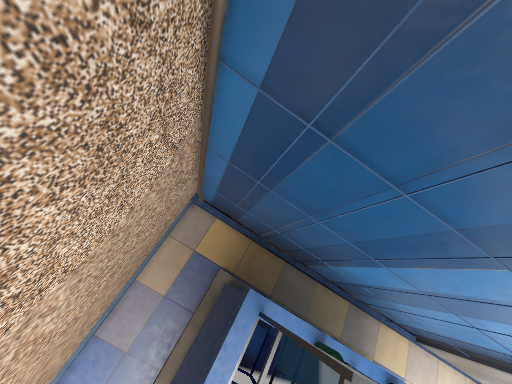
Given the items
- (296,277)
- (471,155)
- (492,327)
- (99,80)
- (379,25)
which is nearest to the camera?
(99,80)

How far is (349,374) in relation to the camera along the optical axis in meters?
0.466

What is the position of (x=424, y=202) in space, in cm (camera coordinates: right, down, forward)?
(61.4, 3.8, 73.9)

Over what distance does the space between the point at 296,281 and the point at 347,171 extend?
1.600 meters

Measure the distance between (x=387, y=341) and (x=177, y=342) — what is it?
2.133 meters

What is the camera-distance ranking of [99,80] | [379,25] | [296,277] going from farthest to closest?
[296,277]
[379,25]
[99,80]

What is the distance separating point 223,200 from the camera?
5.809ft

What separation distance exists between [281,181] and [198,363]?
116.2 centimetres

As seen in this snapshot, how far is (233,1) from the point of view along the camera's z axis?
1.705 ft

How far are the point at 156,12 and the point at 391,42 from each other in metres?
0.479

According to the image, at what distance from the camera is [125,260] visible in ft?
3.825

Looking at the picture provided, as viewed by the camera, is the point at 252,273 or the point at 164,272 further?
the point at 252,273

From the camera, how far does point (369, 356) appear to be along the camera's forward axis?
2.045m

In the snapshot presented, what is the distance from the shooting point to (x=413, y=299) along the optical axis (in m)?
1.500

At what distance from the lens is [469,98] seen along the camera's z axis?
1.476 ft

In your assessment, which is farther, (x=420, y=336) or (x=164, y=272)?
(x=420, y=336)

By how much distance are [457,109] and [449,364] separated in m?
3.183

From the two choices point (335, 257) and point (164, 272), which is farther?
point (164, 272)

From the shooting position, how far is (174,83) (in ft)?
1.824

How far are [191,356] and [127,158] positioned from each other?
1472 millimetres

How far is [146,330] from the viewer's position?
5.139 feet

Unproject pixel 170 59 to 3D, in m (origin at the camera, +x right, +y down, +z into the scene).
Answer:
(-0.203, -0.315, 0.482)

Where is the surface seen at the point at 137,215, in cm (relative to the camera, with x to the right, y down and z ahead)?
(-53.0, 10.5, 90.6)
